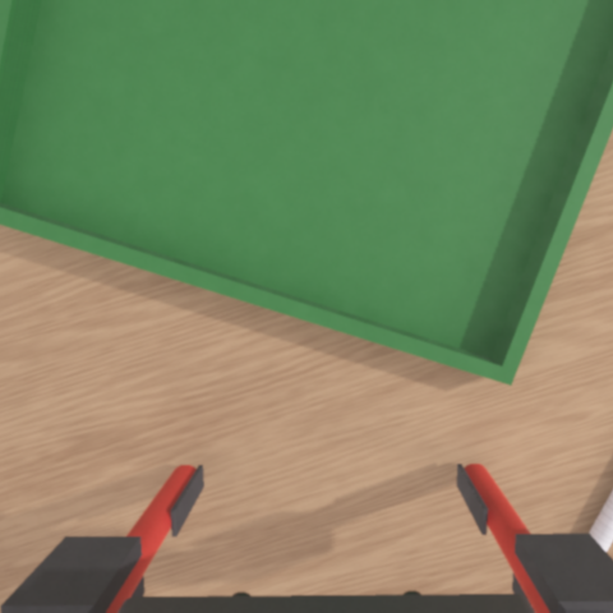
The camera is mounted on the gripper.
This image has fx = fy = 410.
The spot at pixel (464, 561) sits seven centimetres from the gripper's fingertips.
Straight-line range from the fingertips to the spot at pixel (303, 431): two centimetres.
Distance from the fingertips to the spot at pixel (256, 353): five centimetres.
